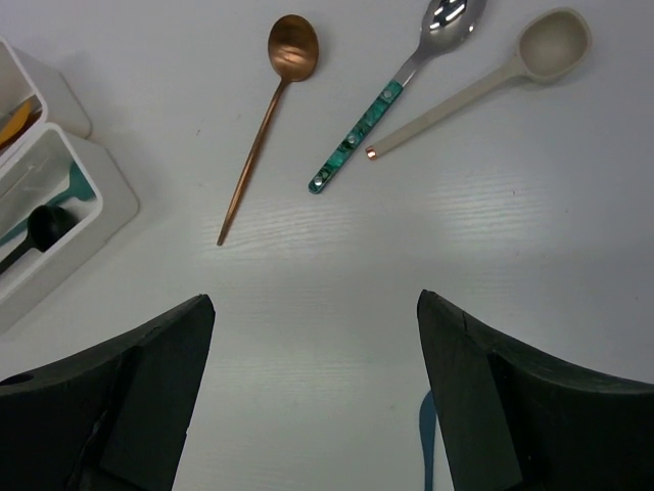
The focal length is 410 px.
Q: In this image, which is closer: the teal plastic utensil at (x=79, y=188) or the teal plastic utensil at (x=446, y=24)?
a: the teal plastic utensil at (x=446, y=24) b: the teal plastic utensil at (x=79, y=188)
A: a
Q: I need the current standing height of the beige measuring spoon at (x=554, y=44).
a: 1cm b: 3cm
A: b
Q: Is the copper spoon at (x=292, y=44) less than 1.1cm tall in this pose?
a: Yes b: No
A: b
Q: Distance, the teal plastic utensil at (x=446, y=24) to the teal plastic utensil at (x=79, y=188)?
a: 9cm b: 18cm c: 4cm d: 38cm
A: d
